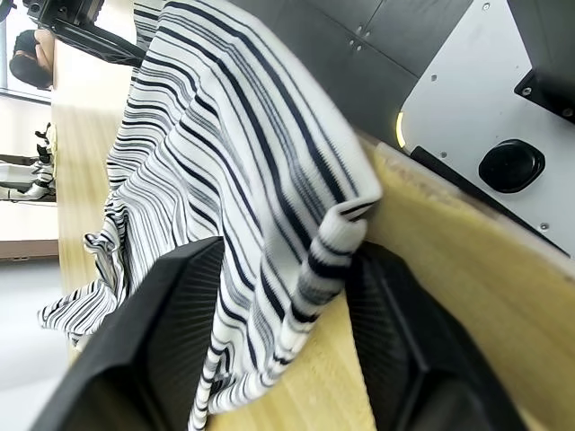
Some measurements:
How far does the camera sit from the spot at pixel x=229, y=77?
12.3 centimetres.
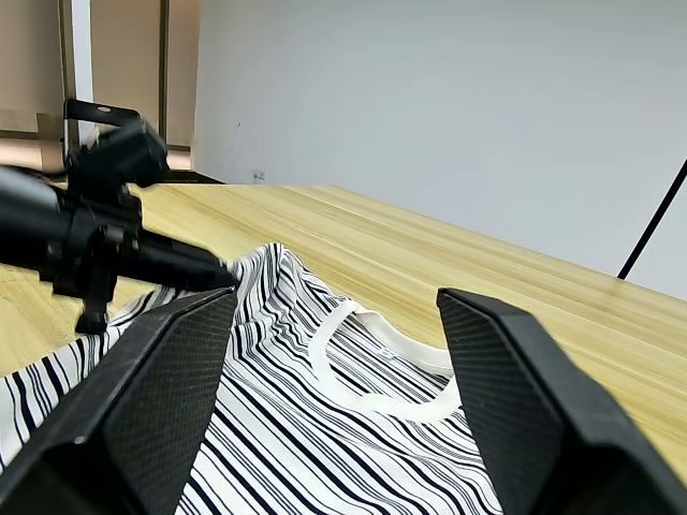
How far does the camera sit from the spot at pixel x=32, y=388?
19.4 centimetres.
